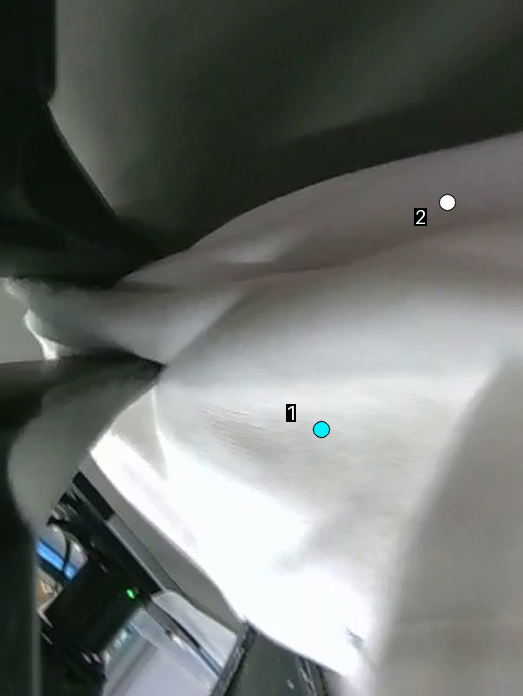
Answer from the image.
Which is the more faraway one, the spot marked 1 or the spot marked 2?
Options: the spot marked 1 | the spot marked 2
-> the spot marked 1
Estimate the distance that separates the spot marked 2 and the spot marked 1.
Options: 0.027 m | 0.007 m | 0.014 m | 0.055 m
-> 0.055 m
